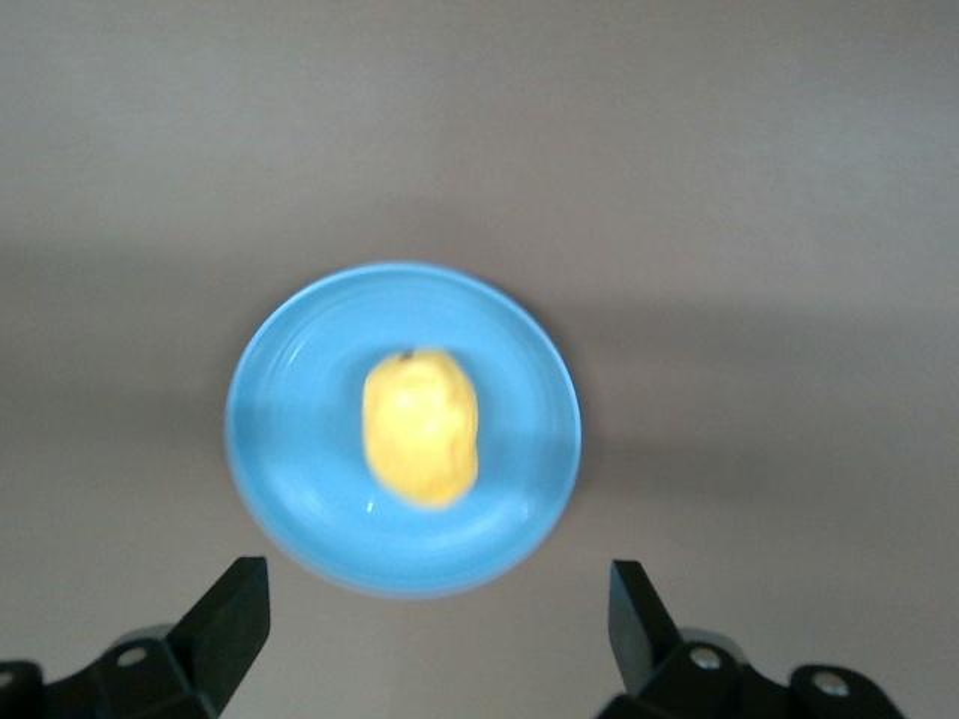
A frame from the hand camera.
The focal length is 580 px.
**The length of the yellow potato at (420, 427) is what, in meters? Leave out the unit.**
0.086

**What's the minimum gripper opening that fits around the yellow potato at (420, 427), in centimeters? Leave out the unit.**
5.9

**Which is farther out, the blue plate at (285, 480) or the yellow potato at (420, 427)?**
blue plate

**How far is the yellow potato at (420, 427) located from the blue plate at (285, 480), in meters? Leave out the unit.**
0.109

